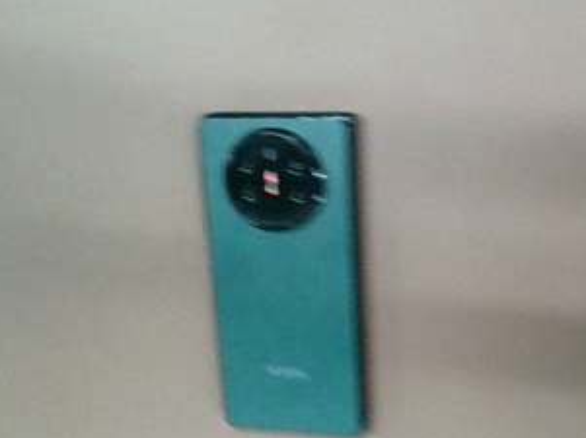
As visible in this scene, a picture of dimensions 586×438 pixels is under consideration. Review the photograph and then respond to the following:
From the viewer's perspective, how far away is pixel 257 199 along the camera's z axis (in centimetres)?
35.2

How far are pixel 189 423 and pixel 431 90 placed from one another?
21.2 cm

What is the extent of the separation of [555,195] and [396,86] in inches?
3.30

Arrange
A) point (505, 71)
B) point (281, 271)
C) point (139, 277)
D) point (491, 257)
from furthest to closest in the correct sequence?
point (139, 277), point (281, 271), point (491, 257), point (505, 71)

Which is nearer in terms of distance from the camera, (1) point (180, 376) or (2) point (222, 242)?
(2) point (222, 242)

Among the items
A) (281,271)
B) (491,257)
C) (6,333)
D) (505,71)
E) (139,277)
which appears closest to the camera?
(505,71)

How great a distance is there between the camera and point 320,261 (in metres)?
0.35

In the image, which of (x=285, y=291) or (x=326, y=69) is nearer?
(x=326, y=69)

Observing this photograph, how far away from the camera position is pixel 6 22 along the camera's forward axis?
0.38m

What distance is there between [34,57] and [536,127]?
0.775 ft

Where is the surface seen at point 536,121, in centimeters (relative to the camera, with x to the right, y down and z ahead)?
(10.3, -4.1, 30.8)

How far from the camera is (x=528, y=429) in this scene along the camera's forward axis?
34.4 centimetres

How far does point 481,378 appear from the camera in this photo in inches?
13.59

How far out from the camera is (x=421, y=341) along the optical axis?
13.78 inches

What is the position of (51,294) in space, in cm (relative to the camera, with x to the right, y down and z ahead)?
(-12.0, 3.8, 40.9)

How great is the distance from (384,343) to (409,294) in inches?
1.11

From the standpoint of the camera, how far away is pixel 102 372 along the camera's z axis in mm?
412

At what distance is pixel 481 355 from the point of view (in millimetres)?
342

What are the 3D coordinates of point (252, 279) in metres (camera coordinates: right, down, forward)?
(-0.018, 0.028, 0.365)

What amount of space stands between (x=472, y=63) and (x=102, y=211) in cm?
19.3

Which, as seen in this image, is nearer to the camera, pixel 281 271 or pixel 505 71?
pixel 505 71

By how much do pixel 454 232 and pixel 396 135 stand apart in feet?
0.17

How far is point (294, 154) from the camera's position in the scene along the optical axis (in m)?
0.34
